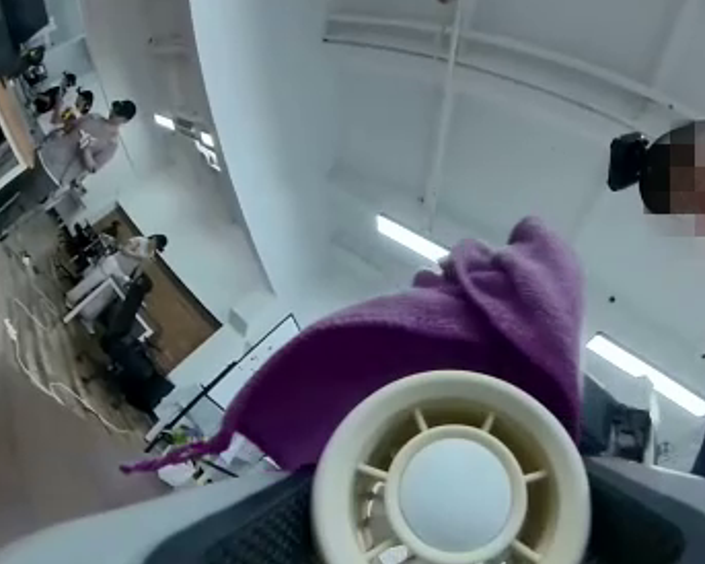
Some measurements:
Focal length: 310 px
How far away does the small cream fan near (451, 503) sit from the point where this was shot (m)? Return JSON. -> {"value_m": 0.06}
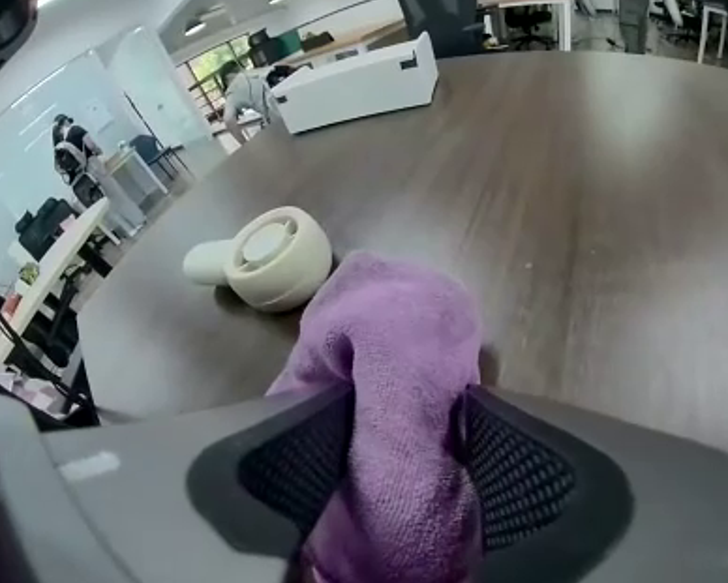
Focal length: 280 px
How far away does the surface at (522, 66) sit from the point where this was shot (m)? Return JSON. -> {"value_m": 0.33}
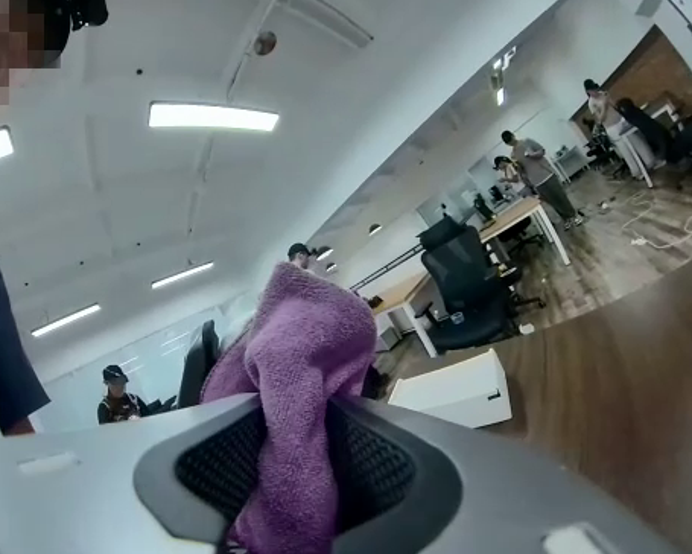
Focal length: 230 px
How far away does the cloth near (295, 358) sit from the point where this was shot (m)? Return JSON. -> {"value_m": 0.09}
